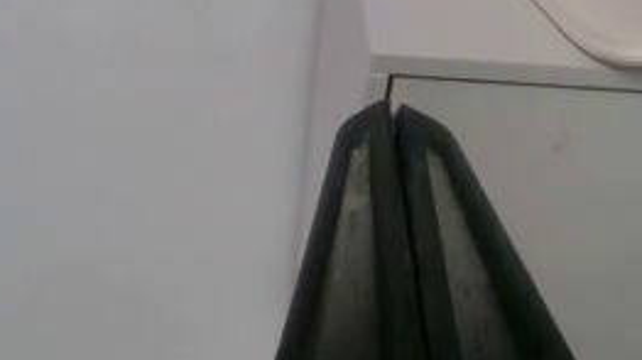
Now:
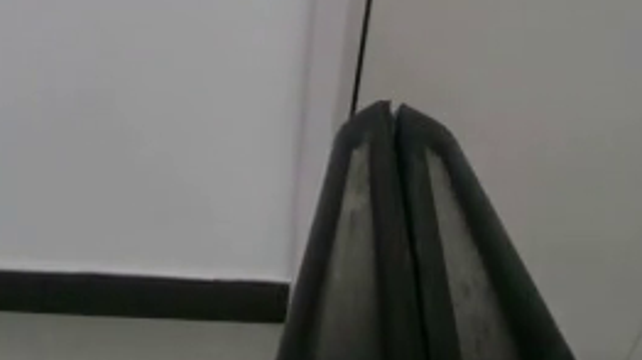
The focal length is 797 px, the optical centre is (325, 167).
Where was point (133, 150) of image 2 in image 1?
[128, 299]
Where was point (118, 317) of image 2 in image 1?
out of view
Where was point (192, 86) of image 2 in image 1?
[184, 247]
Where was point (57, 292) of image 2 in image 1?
out of view
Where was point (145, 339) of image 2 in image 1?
out of view
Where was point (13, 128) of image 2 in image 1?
[11, 281]
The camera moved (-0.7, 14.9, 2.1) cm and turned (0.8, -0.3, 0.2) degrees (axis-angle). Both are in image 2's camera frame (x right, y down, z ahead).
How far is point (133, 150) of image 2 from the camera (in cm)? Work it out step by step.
Same point in image 1: (128, 299)
Lens distortion: small
Corrected for the turn = (128, 299) rotated by (-0.8, 0.3, -0.2) degrees = (132, 311)
Shift in y = 311 - 150 = 161 px
Pixels from centre = 311 - 167 = 144 px
Depth = (focal length · move down - pixels from centre · move ahead) / shift = (797 · 14.9 - 144 · 2.1) / 161 = (11875.3 - 302.4) / 161 = 11572.9 / 161 = 71.9 cm
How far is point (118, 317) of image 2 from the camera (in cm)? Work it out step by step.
Same point in image 1: out of view, so can't triangulate
Depth ≈ 84.6 cm
